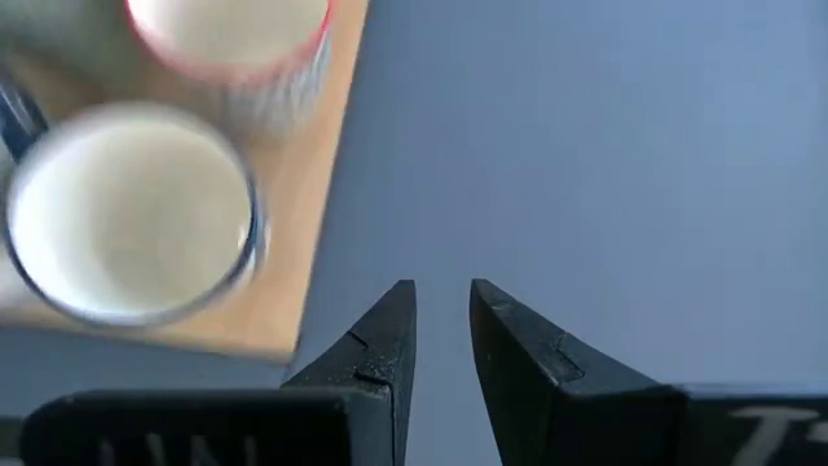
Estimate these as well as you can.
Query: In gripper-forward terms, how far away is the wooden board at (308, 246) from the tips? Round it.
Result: Approx. 16 cm.
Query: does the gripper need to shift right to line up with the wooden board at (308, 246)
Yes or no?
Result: No.
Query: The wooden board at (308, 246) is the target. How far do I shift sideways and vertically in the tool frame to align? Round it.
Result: 8 cm left, then 5 cm down.
